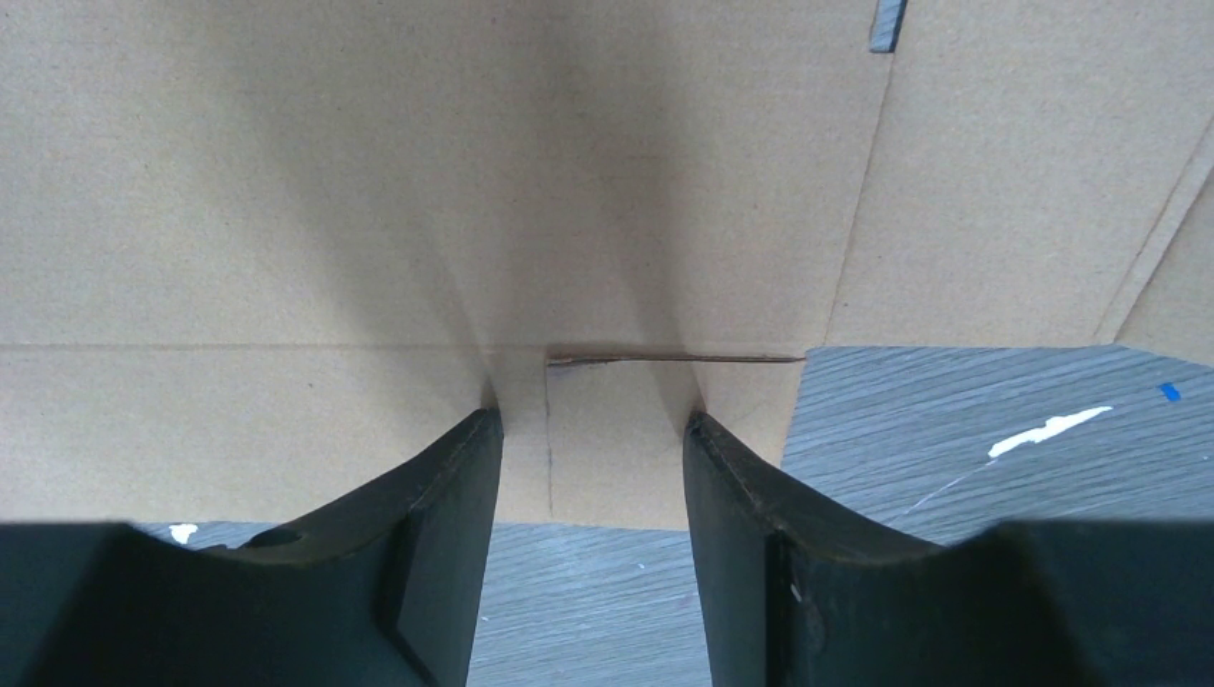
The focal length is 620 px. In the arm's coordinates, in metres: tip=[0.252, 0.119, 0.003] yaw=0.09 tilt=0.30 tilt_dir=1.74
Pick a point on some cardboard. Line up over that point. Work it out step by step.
Cardboard: pixel (385, 201)
Going straight down, the gripper lands at: (586, 426)
Error right in the picture ≈ -0.037 m
Error up in the picture ≈ 0.058 m
Picture right, in the arm's axes = (cos(yaw), sin(yaw)) = (cos(0.09), sin(0.09)) = (0.996, 0.090)
Picture up, in the arm's axes = (-sin(yaw), cos(yaw)) = (-0.090, 0.996)
Move = error right × picture right + error up × picture up = -0.037 × (0.996, 0.090) + 0.058 × (-0.090, 0.996) = (-0.042, 0.054) m
New position = tip + move = (0.252, 0.119) + (-0.042, 0.054) = (0.210, 0.173) m
Length of the move = √((-0.042)² + 0.054²) = 0.068 m
Lined up already (within 0.02 m)? 0.068 ≥ 0.02, so no
